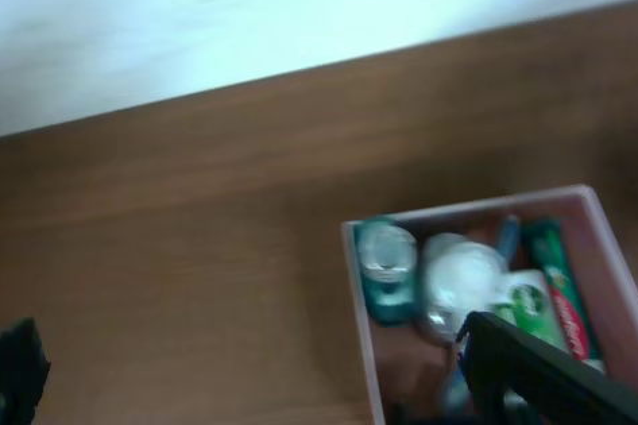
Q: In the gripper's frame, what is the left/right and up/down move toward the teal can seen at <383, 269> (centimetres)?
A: 8 centimeters to the right, then 10 centimeters down
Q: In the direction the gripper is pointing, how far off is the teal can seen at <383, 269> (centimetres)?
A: 16 centimeters
